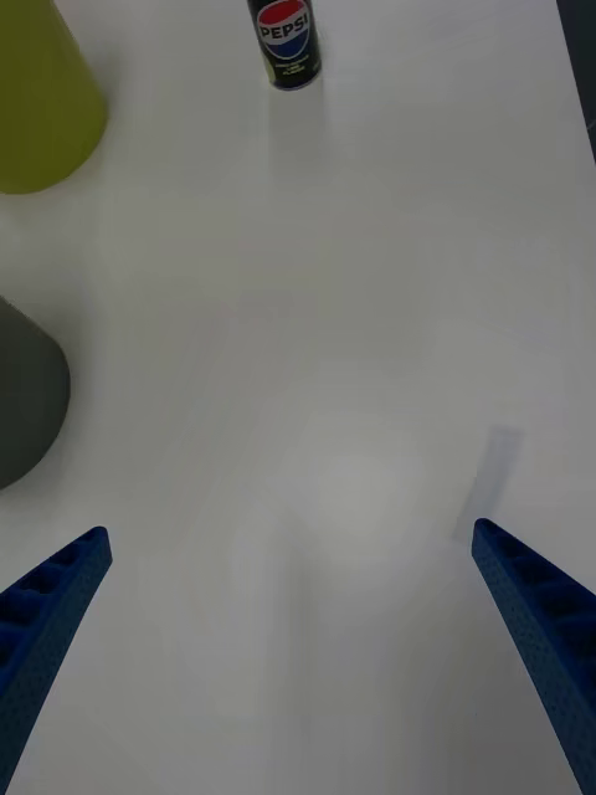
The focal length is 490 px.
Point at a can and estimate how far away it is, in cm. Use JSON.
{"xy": [286, 44], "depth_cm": 42.3}
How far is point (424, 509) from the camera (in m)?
0.330
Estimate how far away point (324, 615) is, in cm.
32.1
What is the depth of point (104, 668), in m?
0.338
